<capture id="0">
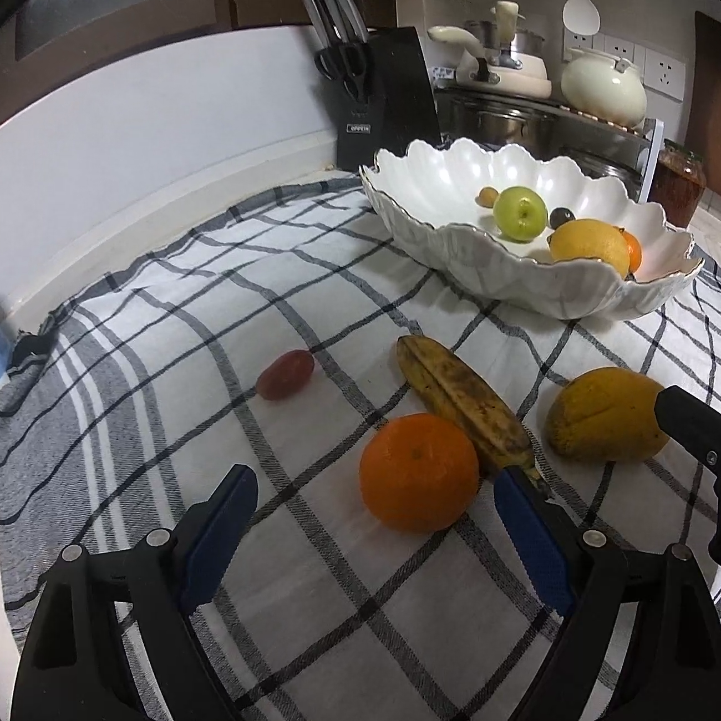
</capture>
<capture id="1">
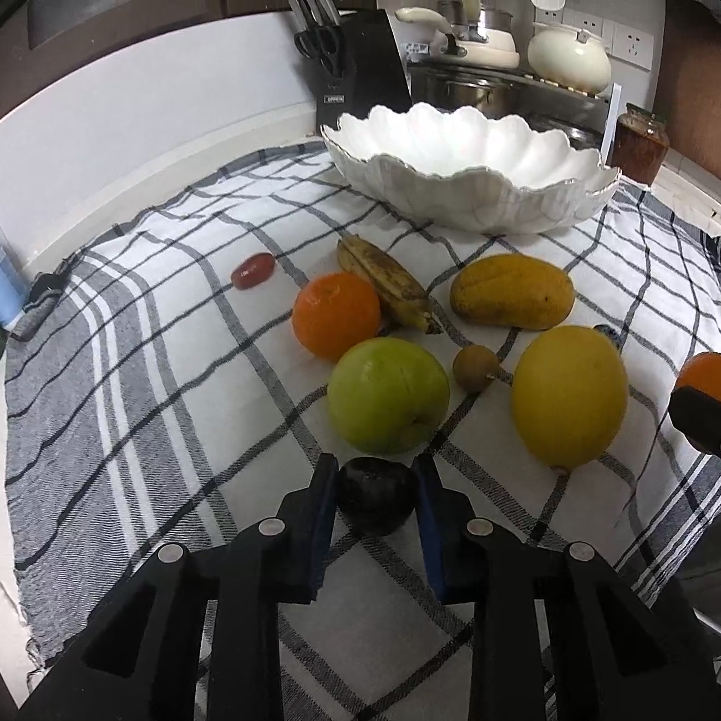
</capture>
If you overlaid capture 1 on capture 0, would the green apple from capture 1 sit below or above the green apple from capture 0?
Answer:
below
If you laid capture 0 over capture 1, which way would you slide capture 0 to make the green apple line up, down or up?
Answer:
down
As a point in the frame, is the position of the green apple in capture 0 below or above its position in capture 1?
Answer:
above
